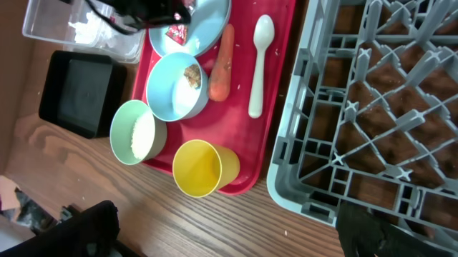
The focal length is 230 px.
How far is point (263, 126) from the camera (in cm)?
35.1
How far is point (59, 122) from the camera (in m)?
0.609
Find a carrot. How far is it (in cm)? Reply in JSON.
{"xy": [220, 77], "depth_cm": 36.0}
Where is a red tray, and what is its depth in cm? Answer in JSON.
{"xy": [223, 125], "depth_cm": 38.5}
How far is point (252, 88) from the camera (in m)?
0.357
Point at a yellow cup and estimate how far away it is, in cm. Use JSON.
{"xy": [205, 161], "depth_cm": 36.8}
